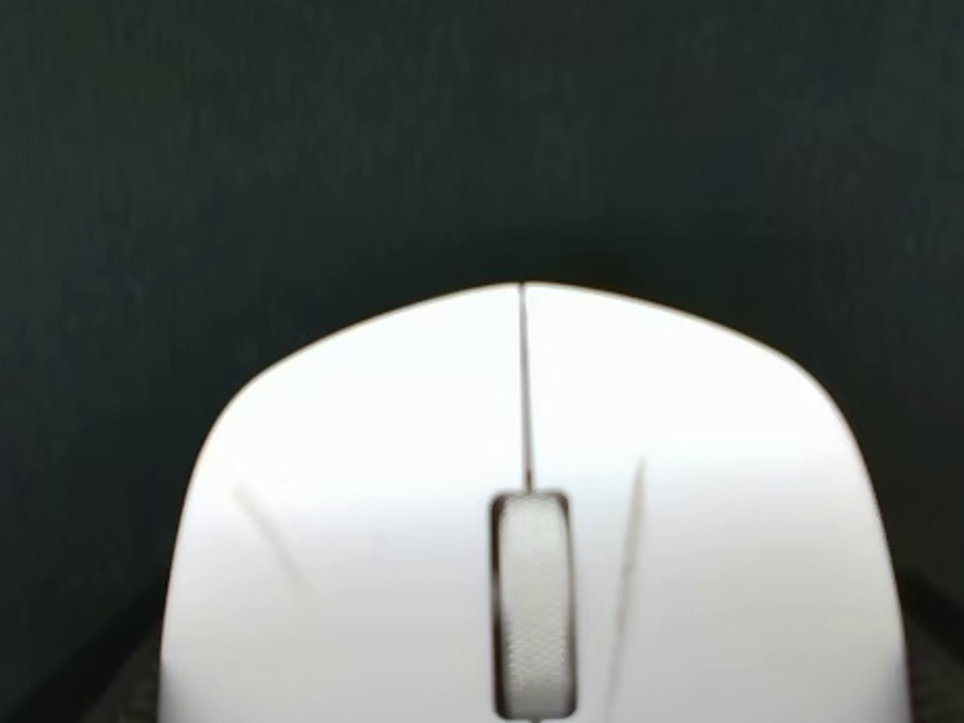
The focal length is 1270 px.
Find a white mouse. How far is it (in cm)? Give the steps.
Pixel: (522, 543)
Edge pixels: (179, 542), (885, 542)
Span in the image = 885 - 179 = 706 px
True span ≈ 5.4 cm
Distance = focal length · true span / span in the image = 1270 · 5.4 / 706 = 9.7 cm
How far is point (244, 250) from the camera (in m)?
0.110
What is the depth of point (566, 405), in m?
0.099
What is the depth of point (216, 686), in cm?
9.5
